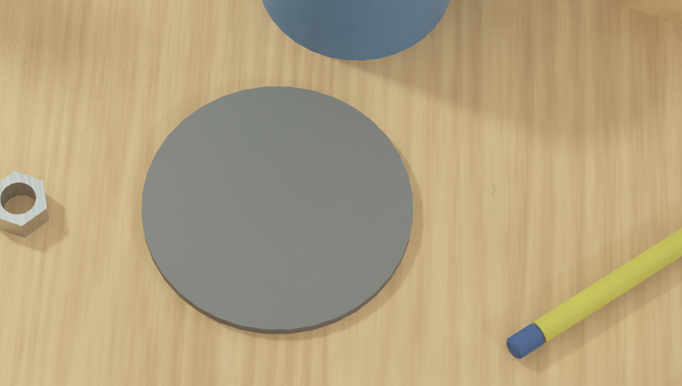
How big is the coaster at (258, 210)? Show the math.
Physical size ≈ 9.8 cm
Opposite edges: (141, 210), (412, 210)
Size in pixels = 412 - 141 = 271 px
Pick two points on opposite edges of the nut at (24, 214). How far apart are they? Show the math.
Physical size ≈ 2.3 cm
Opposite edges: (24, 174), (24, 237)
Size in pixels = 237 - 174 = 63 px
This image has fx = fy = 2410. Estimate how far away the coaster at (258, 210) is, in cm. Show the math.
Distance = focal length · physical size / size in pixels = 2410 · 9.8 / 271 = 87.2 cm
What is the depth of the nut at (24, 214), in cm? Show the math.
Distance = focal length · physical size / size in pixels = 2410 · 2.3 / 63 = 88.0 cm
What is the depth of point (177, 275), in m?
0.856
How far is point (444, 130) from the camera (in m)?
0.890
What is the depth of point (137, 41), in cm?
90.3
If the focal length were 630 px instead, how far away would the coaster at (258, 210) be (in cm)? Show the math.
Distance = focal length · physical size / size in pixels = 630 · 9.8 / 271 = 22.8 cm
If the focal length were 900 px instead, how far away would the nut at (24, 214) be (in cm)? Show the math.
Distance = focal length · physical size / size in pixels = 900 · 2.3 / 63 = 32.9 cm
